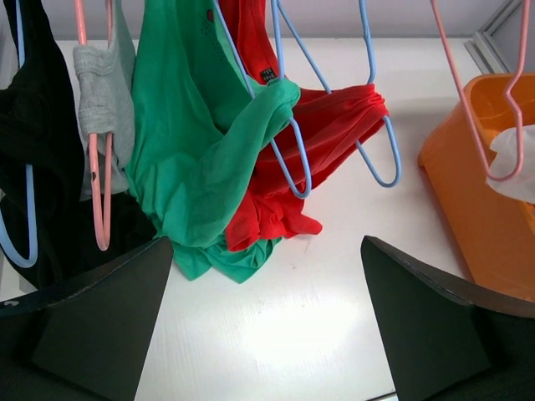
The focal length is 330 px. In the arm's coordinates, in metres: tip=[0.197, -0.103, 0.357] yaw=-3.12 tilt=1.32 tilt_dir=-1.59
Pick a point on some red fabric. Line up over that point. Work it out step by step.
Red fabric: at (335, 120)
Where the gripper would land: (232, 319)
Gap right in the image ≈ 0.066 m
Gap up in the image ≈ 0.128 m
Image right, in the arm's axes = (cos(yaw), sin(yaw)) = (cos(-3.12), sin(-3.12)) = (-1.000, -0.022)
Image up, in the arm's axes = (-sin(yaw), cos(yaw)) = (0.022, -1.000)
Move = gap right · image right + gap up · image up = 0.066 · (-1.000, -0.022) + 0.128 · (0.022, -1.000) = (-0.063, -0.129) m
New position = tip + move = (0.197, -0.103) + (-0.063, -0.129) = (0.134, -0.232) m
Length of the move = √((-0.063)² + (-0.129)²) = 0.144 m
Already lined up (within 0.02 m)? 0.144 ≥ 0.02, so no
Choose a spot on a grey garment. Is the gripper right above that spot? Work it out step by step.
Grey garment: at (104, 70)
Where the gripper would land: (232, 319)
Gap right in the image ≈ -0.097 m
Gap up in the image ≈ 0.110 m
Image right, in the arm's axes = (cos(yaw), sin(yaw)) = (cos(-3.12), sin(-3.12)) = (-1.000, -0.022)
Image up, in the arm's axes = (-sin(yaw), cos(yaw)) = (0.022, -1.000)
Move = gap right · image right + gap up · image up = -0.097 · (-1.000, -0.022) + 0.110 · (0.022, -1.000) = (0.099, -0.108) m
New position = tip + move = (0.197, -0.103) + (0.099, -0.108) = (0.296, -0.211) m
Length of the move = √(0.099² + (-0.108)²) = 0.147 m
Lined up (within 0.02 m)? 0.147 ≥ 0.02, so no
